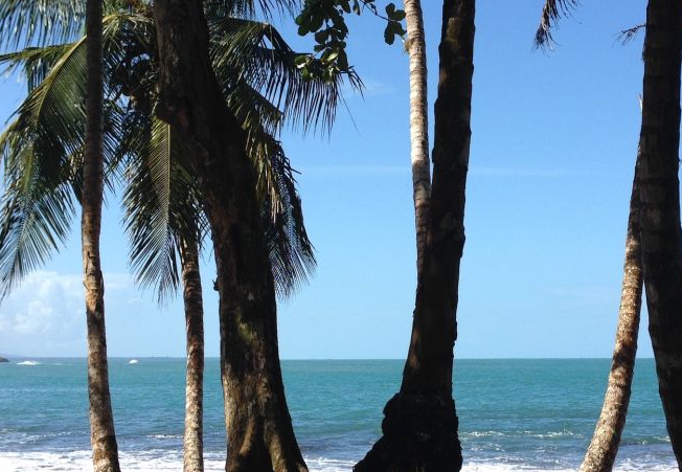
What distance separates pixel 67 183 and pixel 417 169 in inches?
187

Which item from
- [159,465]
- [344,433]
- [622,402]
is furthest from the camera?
[344,433]

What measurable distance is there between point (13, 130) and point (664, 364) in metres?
9.58

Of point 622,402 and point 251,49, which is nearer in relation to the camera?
point 622,402

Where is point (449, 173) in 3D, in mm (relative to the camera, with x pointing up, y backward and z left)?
(409, -6592, -706)

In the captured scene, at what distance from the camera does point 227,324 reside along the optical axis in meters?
6.41

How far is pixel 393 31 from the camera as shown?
274 inches

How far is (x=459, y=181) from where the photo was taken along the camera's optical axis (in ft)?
21.7

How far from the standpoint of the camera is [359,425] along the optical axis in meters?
41.7

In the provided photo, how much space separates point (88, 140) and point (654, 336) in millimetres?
7247

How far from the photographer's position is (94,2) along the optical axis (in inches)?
440

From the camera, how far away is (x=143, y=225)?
43.2 ft

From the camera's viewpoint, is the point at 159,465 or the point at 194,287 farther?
the point at 159,465

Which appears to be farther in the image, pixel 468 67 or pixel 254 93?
pixel 254 93

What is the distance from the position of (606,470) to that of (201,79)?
6.10 m

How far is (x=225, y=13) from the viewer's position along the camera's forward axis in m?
13.4

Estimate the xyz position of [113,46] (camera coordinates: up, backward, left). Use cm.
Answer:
(234, -1272, 280)

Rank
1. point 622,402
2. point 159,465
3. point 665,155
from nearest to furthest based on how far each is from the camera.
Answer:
point 665,155
point 622,402
point 159,465

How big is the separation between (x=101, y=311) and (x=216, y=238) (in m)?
4.74

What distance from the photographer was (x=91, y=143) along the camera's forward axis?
1098cm

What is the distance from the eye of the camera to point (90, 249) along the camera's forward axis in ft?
35.5

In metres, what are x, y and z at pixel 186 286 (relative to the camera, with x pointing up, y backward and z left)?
(-0.67, -13.90, 2.07)

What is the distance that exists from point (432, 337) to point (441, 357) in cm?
14
